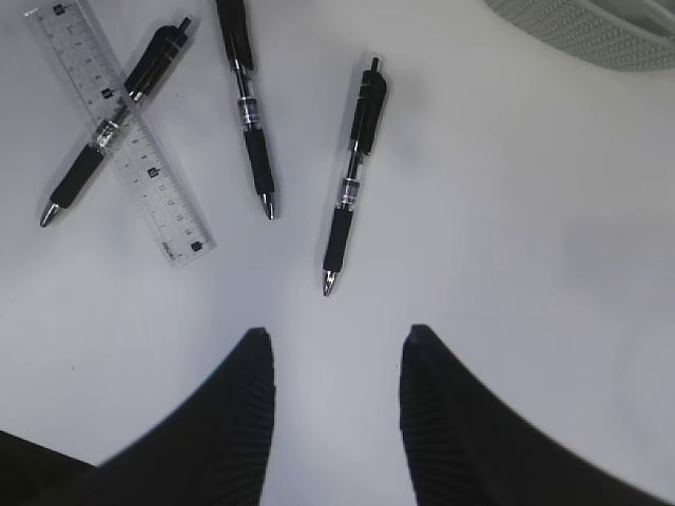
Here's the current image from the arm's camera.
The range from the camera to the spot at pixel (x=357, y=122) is 0.31 m.
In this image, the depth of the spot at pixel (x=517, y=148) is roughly 0.32 m.
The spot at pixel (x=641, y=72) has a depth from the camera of 0.33 m.
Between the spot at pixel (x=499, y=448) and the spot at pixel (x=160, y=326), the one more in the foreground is the spot at pixel (x=499, y=448).
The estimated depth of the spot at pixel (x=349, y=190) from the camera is 0.31 m.
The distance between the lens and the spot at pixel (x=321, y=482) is 0.32 m.
